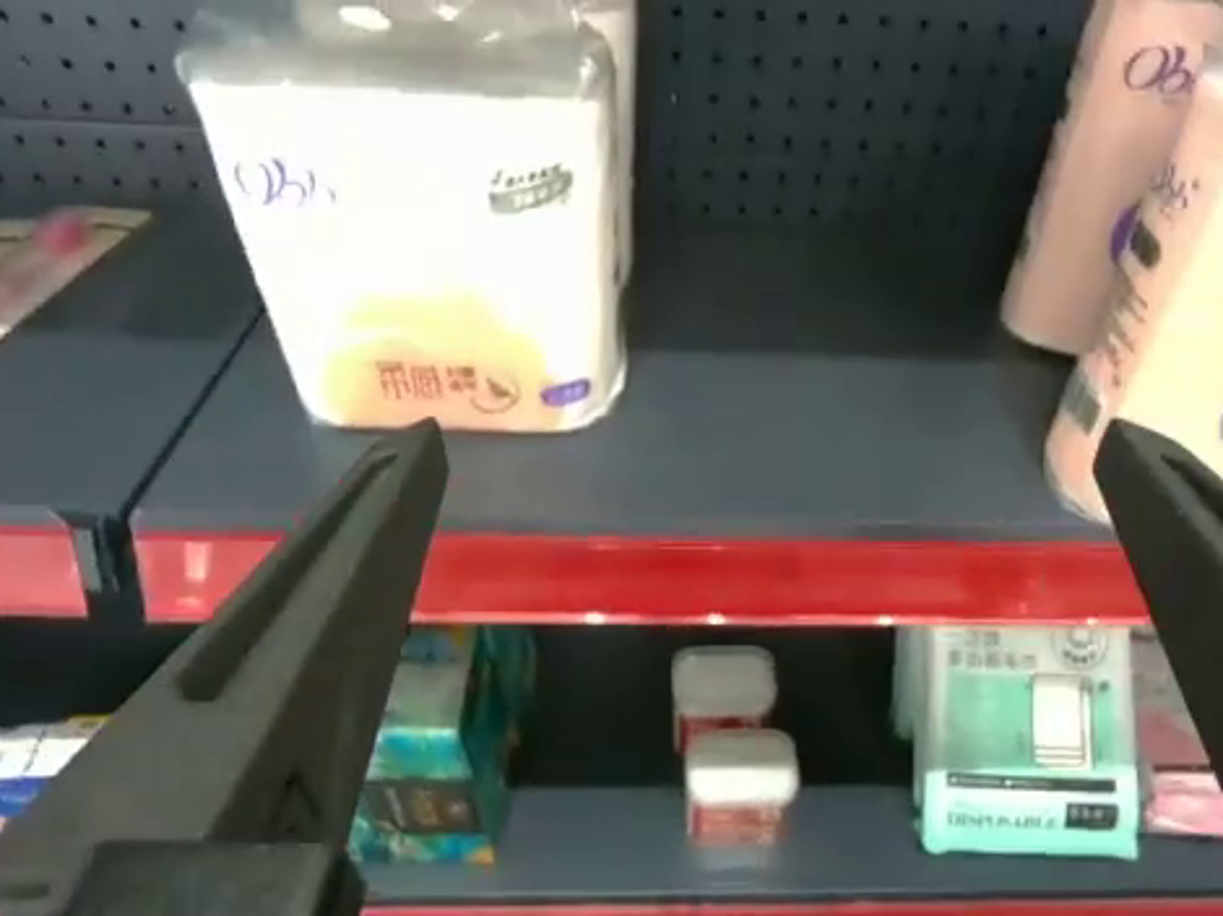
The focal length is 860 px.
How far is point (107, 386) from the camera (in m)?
0.42
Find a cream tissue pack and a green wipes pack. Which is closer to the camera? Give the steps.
Cream tissue pack: pixel (409, 115), depth ≈ 32.0 cm
Green wipes pack: pixel (1029, 781), depth ≈ 68.0 cm
Comparison: 32.0 < 68.0
Closer to the camera: cream tissue pack
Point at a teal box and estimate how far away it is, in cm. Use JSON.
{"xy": [433, 808], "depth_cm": 58.1}
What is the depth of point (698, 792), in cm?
63.1
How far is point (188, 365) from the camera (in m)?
0.43
